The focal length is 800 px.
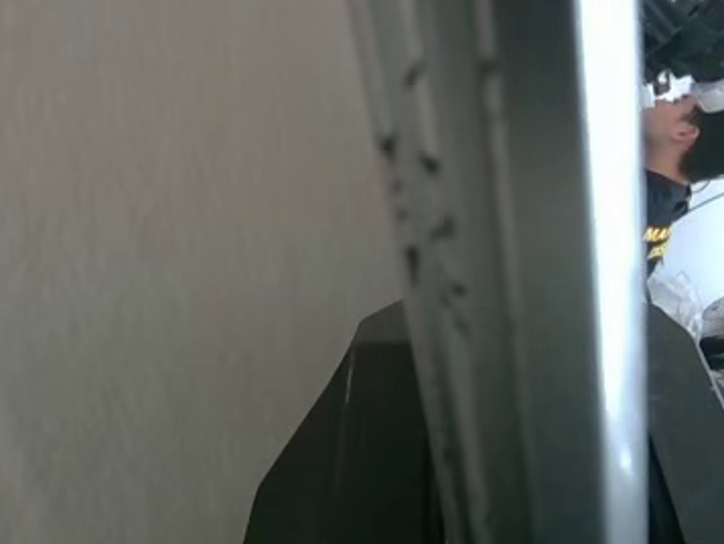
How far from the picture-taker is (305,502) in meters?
0.07

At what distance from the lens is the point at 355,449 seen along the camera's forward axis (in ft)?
0.22

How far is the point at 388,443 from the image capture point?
6.6 cm

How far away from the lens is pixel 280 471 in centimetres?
6.8

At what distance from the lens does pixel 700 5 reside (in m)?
0.28

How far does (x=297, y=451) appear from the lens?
68 mm
